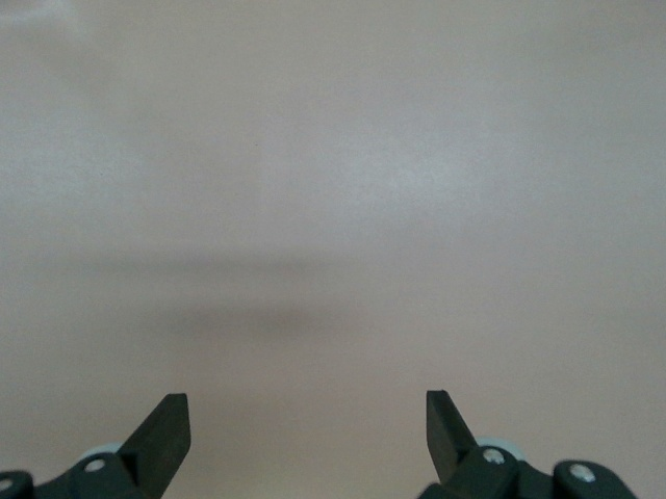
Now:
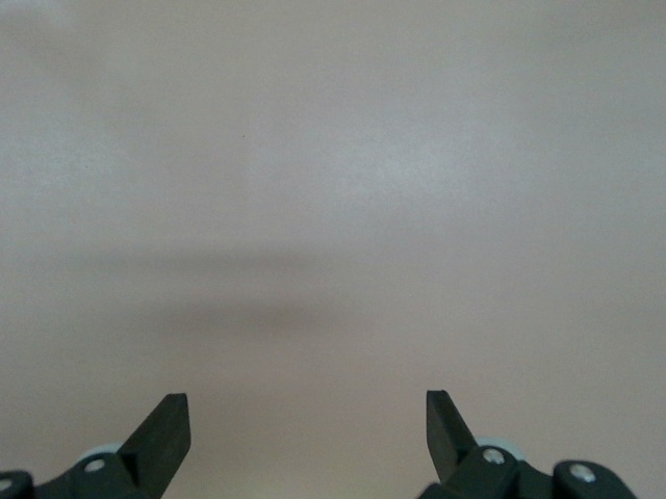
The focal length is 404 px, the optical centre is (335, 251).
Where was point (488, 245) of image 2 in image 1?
[501, 255]
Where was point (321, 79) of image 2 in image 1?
[334, 88]
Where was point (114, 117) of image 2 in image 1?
[130, 126]
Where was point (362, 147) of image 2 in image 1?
[375, 155]
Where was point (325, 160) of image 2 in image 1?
[337, 169]
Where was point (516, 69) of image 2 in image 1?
[530, 78]
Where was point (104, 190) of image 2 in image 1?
[118, 197]
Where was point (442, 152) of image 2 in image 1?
[455, 161]
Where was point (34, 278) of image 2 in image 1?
[49, 283]
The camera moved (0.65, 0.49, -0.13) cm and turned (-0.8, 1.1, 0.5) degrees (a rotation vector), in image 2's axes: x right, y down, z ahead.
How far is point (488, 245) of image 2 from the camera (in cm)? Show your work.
Same point in image 1: (501, 255)
Lens distortion: small
Corrected for the turn = (501, 255) rotated by (0.8, -1.1, -0.5) degrees = (492, 248)
Parallax in x = 492 - 488 = 4 px, too small to triangulate
Depth: about 61.9 cm
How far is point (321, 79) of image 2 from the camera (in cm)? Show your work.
Same point in image 1: (334, 88)
Lens distortion: small
Corrected for the turn = (334, 88) rotated by (0.8, -1.1, -0.5) degrees = (325, 81)
Parallax in x = 325 - 321 = 4 px, too small to triangulate
Depth: about 59.3 cm
